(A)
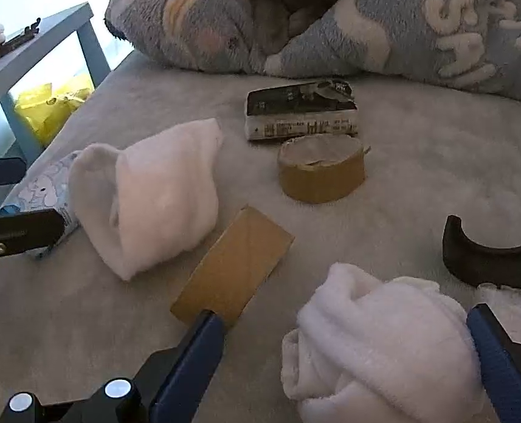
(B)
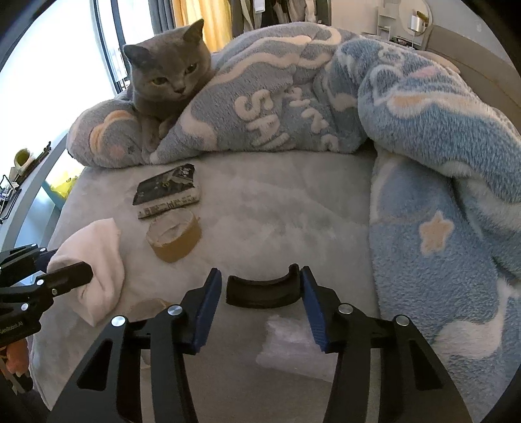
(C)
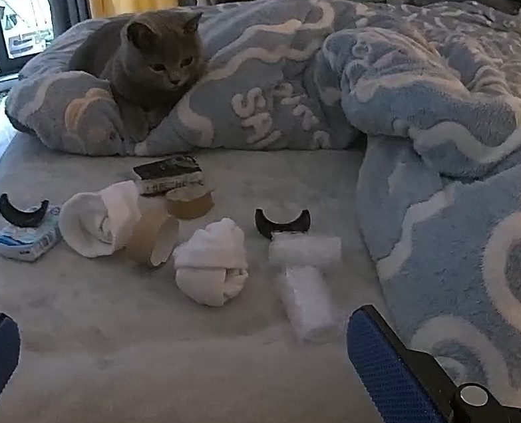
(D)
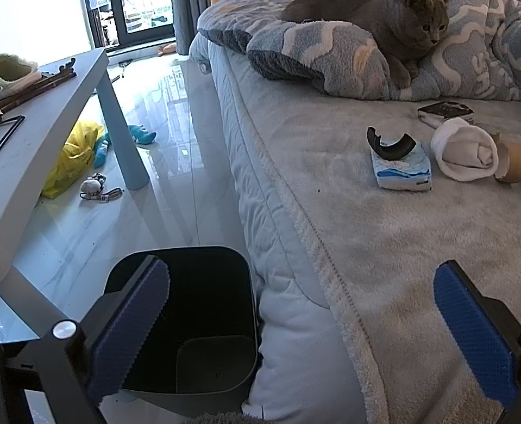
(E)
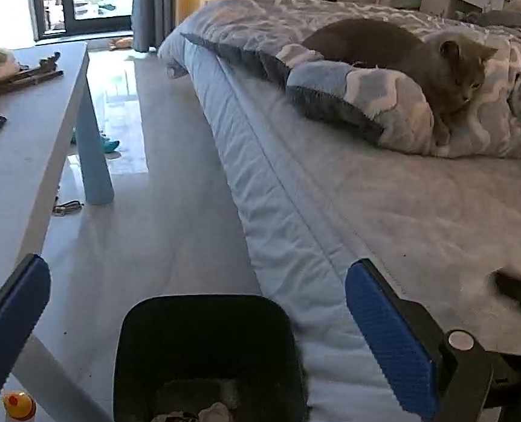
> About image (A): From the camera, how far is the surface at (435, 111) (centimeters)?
Somewhere near 24.0 centimetres.
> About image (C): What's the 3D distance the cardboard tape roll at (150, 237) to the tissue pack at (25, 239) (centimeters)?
My estimate is 12.7 centimetres.
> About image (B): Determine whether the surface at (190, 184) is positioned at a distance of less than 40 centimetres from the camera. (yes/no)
yes
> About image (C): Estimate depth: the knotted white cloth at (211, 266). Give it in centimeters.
It's roughly 28.9 centimetres from the lens.
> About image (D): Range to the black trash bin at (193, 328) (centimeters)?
I'd say 64.0 centimetres.
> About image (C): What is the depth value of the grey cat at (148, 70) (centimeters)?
It's about 46.5 centimetres away.
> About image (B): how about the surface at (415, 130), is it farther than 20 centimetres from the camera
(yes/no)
no
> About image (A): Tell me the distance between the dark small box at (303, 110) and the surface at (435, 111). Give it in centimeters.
Approximately 10.0 centimetres.
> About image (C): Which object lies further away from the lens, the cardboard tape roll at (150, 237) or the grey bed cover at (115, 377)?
That's the cardboard tape roll.
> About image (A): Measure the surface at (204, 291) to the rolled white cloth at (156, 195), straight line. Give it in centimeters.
~4.3 centimetres
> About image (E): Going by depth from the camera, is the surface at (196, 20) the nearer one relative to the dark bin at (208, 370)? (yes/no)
no
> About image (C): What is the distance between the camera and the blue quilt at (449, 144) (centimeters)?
That's 31.5 centimetres.
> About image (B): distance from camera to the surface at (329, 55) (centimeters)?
22.1 centimetres.
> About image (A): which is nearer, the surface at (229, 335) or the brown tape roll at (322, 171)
The surface at (229, 335) is in front.
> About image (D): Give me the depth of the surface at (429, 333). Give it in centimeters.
It's 20.1 centimetres away.
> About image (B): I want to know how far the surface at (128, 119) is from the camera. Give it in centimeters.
21.1 centimetres.
